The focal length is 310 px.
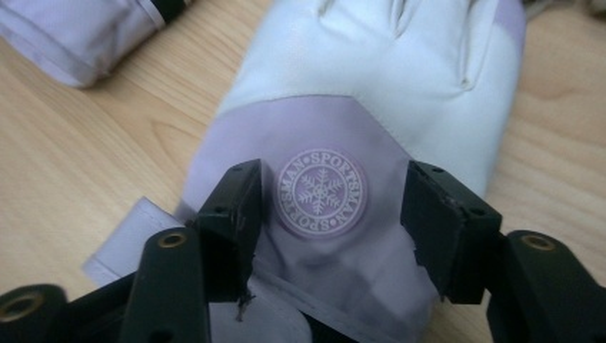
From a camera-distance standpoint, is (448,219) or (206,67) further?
(206,67)

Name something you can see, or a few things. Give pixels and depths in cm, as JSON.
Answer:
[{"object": "round snowflake badge", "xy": [320, 192], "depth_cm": 10.0}]

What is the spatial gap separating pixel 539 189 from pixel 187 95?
16.2 cm

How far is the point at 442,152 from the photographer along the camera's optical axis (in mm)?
108

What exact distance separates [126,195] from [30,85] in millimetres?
93

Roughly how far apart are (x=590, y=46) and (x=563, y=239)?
93mm

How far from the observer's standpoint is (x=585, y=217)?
0.118 meters

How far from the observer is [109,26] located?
5.91 inches

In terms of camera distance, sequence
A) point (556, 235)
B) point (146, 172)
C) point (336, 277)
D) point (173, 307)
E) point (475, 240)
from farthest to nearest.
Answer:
point (146, 172), point (556, 235), point (336, 277), point (475, 240), point (173, 307)

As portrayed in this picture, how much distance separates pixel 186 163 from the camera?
0.468 feet

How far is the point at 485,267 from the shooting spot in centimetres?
7.0

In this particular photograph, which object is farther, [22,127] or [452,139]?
[22,127]

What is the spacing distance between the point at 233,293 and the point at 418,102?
0.102 metres

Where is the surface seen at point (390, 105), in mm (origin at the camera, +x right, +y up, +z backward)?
(36, 27, -128)

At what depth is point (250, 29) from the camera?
167mm

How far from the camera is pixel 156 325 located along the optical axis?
1.75 inches

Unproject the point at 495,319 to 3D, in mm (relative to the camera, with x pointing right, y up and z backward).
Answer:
(41, -32, -66)

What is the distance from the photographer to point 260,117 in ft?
0.375
